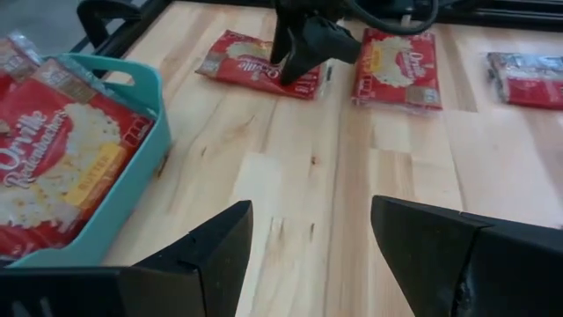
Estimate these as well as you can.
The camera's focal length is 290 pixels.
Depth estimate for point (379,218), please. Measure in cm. 10.0 cm
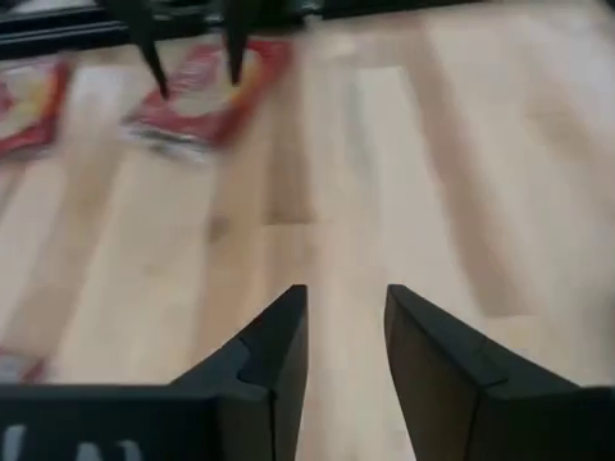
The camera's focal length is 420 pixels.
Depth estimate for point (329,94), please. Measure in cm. 39.4 cm
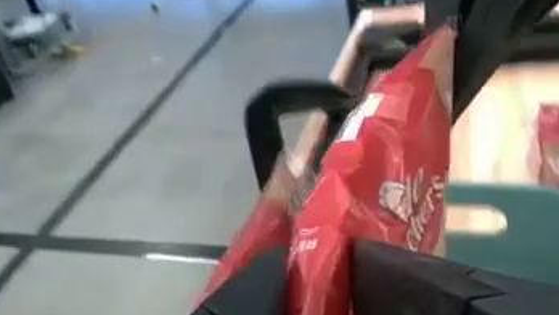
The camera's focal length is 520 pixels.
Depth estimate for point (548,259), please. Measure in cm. 23.3 cm
